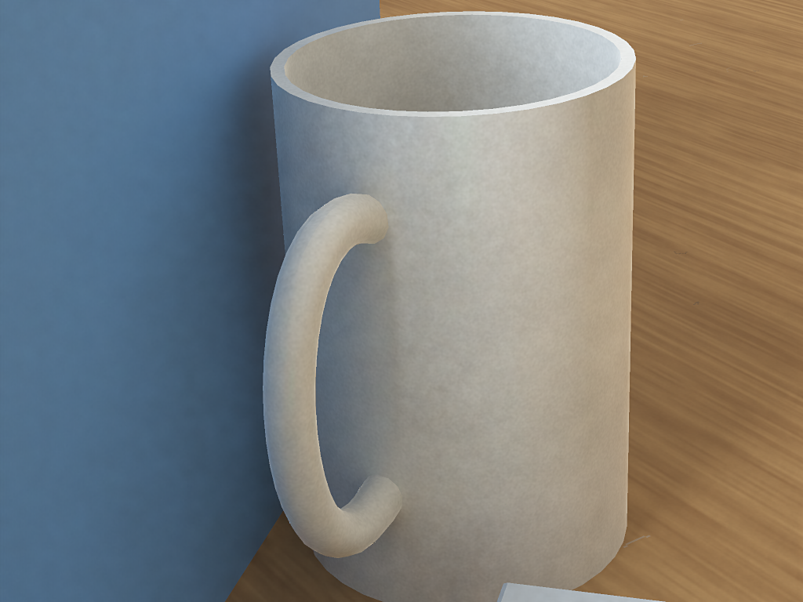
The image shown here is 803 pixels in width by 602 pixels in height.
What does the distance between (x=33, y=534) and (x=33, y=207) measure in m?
0.056

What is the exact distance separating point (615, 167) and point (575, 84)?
43 mm

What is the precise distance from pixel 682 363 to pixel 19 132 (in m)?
0.248

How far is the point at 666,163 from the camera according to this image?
601 mm

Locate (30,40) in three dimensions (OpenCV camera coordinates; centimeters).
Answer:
(-6.0, -4.2, 25.5)

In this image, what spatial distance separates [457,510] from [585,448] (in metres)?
0.031

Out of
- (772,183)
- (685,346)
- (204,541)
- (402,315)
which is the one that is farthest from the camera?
(772,183)

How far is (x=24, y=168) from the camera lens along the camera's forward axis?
0.841 feet

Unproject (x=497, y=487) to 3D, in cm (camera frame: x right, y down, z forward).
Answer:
(2.0, 4.0, 33.7)

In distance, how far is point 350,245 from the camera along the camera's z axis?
0.303m

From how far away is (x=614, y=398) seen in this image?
1.142 feet

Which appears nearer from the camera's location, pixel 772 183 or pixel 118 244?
pixel 118 244

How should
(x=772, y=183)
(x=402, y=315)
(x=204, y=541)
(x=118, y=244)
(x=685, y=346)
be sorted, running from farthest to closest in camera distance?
1. (x=772, y=183)
2. (x=685, y=346)
3. (x=204, y=541)
4. (x=402, y=315)
5. (x=118, y=244)

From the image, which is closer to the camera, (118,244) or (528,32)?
(118,244)

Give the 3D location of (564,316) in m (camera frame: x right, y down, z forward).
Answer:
(0.033, 0.003, 0.326)

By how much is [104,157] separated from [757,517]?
0.185 meters

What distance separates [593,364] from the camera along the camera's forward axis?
13.25 inches

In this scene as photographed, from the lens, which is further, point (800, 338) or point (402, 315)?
point (800, 338)

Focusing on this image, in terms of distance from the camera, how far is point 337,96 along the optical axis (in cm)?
36.5

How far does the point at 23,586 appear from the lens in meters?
0.267

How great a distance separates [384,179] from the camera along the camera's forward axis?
0.310m

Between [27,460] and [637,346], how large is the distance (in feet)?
0.784

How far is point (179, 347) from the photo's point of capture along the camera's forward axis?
32.2 centimetres
